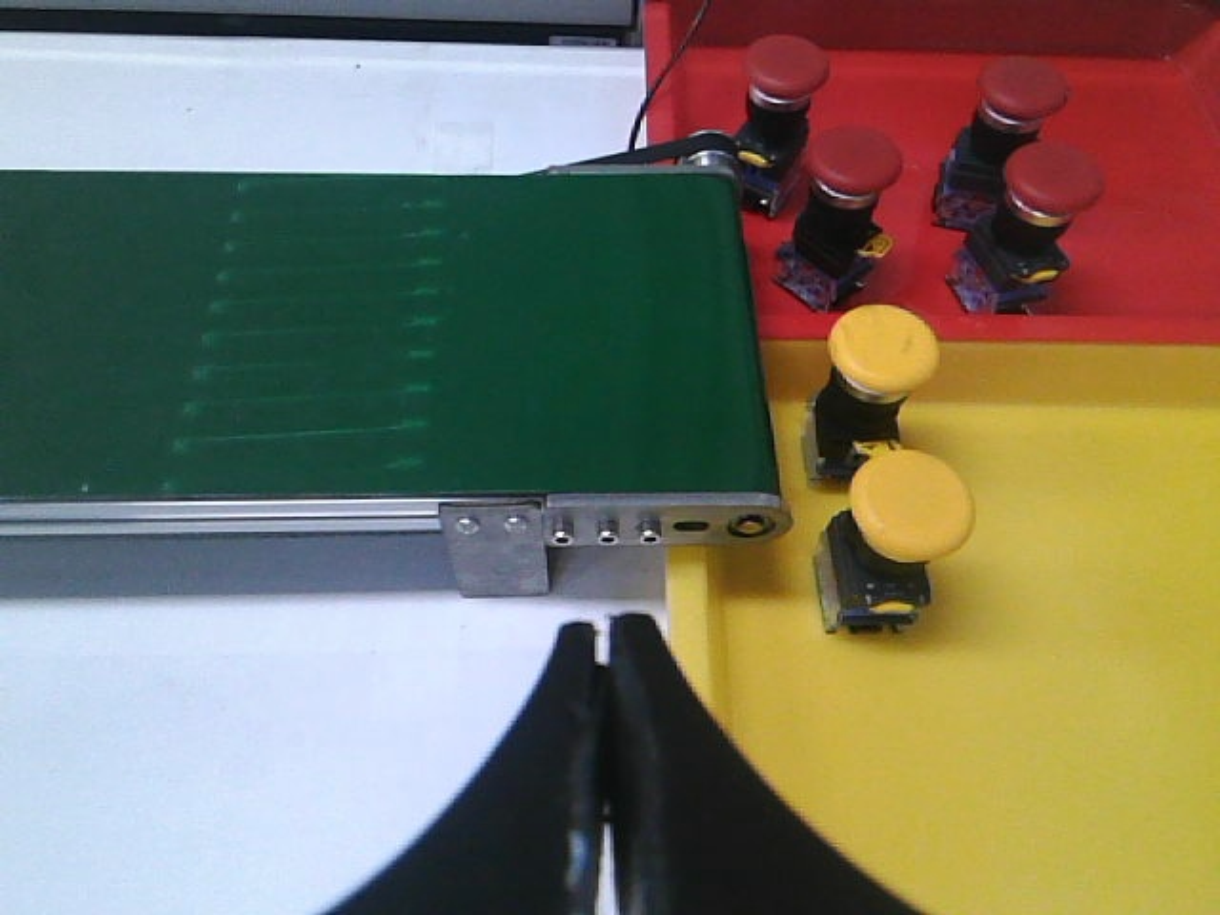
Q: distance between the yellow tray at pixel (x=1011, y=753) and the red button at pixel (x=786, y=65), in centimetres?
28.8 cm.
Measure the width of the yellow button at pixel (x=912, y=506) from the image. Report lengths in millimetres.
36 mm.
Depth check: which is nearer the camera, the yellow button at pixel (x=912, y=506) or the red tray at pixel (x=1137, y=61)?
The yellow button.
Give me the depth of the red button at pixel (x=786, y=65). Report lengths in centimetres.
40.9 cm.
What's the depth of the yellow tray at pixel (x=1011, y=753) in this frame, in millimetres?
324 mm.
